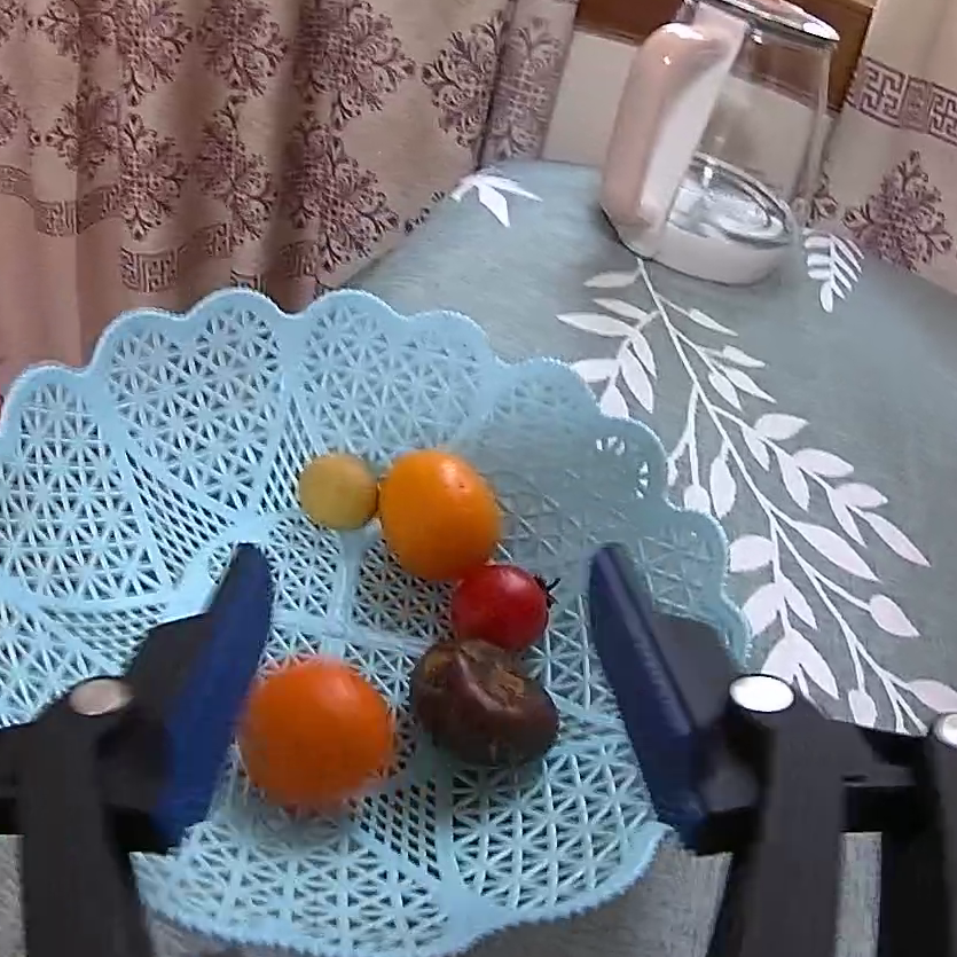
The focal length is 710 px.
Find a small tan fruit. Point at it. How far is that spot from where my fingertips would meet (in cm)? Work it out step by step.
Where the fingertips would meet: at (423, 567), depth: about 13.1 cm
Small tan fruit: at (339, 493), depth: about 23.2 cm
Forward = object depth - fingertip depth = 23.2 - 13.1 = 10.1 cm
Right of the fingertips: about -2.8 cm
Down from the fingertips: about 0.2 cm
Straight-line distance = sqrt(forward^2 + right^2 + down^2) = sqrt(10.1^2 + (-2.8)^2 + 0.2^2) = 10.5 cm
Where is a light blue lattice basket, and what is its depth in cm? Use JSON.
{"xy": [103, 509], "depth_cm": 20.2}
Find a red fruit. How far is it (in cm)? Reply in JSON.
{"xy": [499, 602], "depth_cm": 20.2}
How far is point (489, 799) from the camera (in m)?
0.161
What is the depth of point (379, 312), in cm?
26.3
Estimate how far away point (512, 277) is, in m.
0.385
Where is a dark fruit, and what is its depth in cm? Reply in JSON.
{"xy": [479, 705], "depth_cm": 16.4}
